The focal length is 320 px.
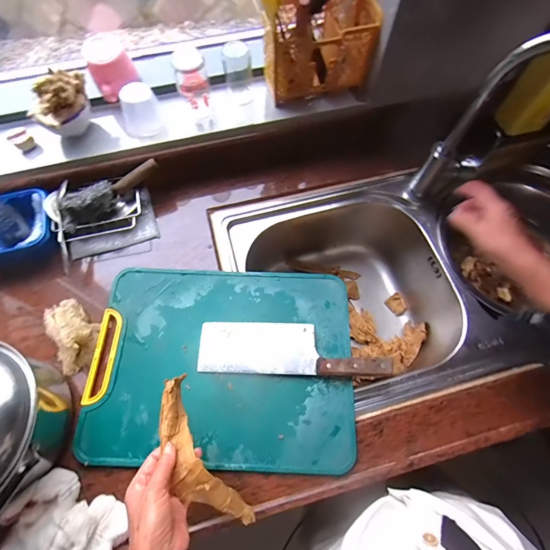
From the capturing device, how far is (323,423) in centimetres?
45.8

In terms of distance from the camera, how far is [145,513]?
0.314 meters

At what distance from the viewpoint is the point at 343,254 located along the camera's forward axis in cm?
80.9

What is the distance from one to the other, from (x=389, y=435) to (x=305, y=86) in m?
0.617

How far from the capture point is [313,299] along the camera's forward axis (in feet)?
1.790

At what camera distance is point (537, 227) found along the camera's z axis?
0.717 metres

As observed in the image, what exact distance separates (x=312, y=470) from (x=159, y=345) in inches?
11.47

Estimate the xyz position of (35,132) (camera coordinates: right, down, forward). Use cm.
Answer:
(-43.2, -25.7, 58.0)

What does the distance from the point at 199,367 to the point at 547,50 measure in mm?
602

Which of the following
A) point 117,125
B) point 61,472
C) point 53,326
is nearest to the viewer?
point 61,472

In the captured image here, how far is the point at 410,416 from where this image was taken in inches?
18.45

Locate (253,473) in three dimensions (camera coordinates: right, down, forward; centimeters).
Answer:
(-3.1, 27.8, 45.0)

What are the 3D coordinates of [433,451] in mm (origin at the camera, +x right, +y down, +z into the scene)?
(222, 247, 451)

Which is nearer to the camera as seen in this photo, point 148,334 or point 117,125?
point 148,334

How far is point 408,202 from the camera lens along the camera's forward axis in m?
0.655

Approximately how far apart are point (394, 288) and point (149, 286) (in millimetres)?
548

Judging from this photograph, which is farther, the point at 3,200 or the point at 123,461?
the point at 3,200

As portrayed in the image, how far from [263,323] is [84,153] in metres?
0.483

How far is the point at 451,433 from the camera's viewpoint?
0.463m

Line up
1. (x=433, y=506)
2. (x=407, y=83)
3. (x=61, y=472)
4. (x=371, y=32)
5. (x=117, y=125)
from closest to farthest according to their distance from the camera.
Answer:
(x=433, y=506)
(x=61, y=472)
(x=371, y=32)
(x=117, y=125)
(x=407, y=83)

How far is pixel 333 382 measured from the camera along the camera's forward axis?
48.9 centimetres

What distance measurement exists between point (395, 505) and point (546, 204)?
2.204 ft

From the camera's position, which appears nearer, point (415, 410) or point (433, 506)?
point (433, 506)
